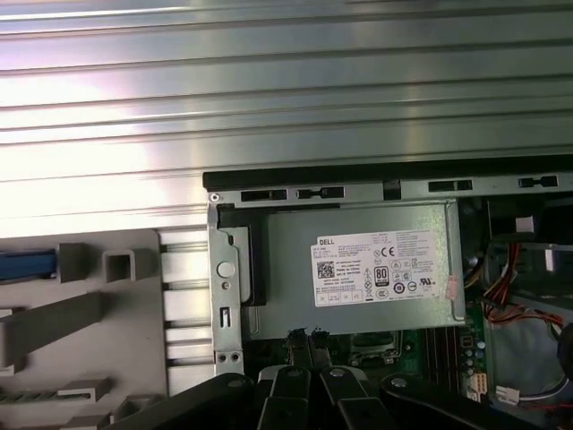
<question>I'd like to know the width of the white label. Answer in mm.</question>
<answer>Approximately 41 mm.</answer>
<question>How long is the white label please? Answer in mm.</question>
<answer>Approximately 76 mm.</answer>
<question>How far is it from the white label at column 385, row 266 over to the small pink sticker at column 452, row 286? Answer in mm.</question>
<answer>Approximately 44 mm.</answer>
